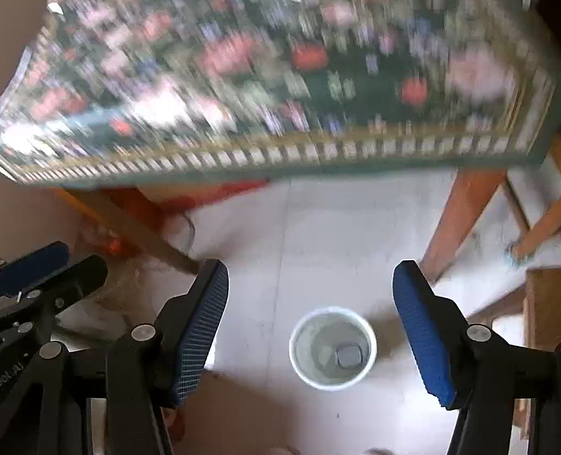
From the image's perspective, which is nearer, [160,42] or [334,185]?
[160,42]

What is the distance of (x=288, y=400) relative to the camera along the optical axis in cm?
79.7

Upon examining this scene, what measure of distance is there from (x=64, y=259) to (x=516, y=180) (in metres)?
1.11

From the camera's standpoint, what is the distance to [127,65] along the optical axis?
30.2cm

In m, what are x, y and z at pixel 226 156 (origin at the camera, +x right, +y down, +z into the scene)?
(-0.051, -0.066, 0.306)

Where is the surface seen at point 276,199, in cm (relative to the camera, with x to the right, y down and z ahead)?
(-1.4, -8.6, 103.8)

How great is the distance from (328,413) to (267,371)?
0.645 feet

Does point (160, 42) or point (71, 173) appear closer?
point (160, 42)

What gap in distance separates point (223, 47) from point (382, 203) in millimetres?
775

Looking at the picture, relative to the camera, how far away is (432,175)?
3.076ft

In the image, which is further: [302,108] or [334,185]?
[334,185]

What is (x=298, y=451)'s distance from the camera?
73.2cm

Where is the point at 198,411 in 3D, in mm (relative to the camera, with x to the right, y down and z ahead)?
(-241, 532, 834)

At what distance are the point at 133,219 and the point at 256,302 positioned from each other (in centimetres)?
40.5

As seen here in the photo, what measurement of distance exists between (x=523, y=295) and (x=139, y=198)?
3.355 feet

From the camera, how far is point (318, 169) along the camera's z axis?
0.31 meters

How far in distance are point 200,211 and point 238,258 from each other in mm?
224

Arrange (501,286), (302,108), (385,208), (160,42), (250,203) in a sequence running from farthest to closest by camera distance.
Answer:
1. (250,203)
2. (385,208)
3. (501,286)
4. (160,42)
5. (302,108)

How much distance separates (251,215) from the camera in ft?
3.41

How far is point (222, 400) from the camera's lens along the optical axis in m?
0.83

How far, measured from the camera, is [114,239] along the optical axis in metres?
0.90

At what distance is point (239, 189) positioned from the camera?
3.409ft

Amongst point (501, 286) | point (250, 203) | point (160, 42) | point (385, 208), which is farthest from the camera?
point (250, 203)
